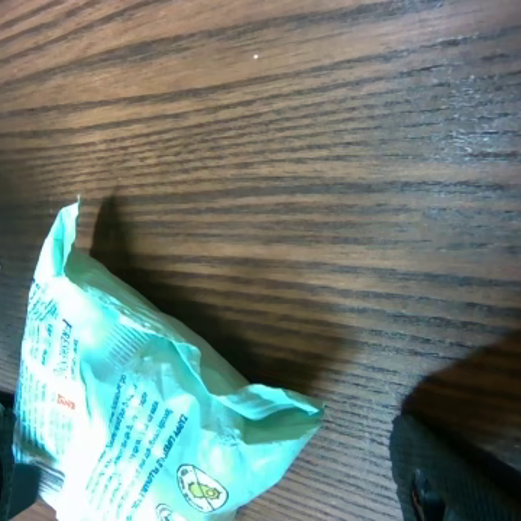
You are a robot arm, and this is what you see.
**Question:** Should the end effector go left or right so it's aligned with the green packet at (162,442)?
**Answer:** left

